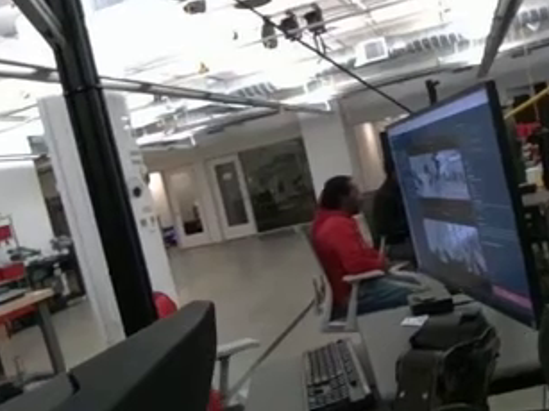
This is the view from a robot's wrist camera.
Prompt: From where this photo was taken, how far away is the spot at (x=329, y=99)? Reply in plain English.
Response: I'd say 5.68 metres.

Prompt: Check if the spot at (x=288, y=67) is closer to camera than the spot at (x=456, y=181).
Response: no

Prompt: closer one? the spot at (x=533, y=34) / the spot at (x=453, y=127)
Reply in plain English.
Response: Closer: the spot at (x=453, y=127)

